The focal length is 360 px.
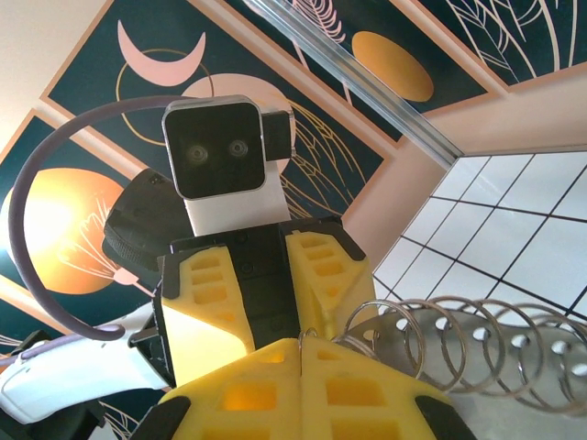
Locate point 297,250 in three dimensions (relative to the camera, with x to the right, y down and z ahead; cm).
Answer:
(0.2, 1.1, 14.3)

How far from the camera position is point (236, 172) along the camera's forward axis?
0.168 meters

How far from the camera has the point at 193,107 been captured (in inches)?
5.96

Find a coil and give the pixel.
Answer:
[477,344]

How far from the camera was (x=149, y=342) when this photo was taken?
278mm

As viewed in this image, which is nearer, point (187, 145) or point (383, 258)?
point (187, 145)

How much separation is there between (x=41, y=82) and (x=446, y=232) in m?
0.790

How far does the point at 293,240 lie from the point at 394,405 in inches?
3.81

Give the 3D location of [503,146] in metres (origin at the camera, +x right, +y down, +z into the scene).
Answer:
(0.371, -0.137, 0.633)

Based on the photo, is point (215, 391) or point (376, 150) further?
point (376, 150)

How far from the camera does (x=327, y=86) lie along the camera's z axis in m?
0.748

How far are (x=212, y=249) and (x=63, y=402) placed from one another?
0.956 ft

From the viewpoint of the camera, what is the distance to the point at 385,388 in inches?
2.61

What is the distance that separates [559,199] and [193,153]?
476 mm

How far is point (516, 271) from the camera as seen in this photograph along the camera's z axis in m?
0.439

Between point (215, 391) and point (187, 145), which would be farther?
point (187, 145)

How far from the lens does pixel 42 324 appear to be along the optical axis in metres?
0.743

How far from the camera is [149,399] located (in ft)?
2.598
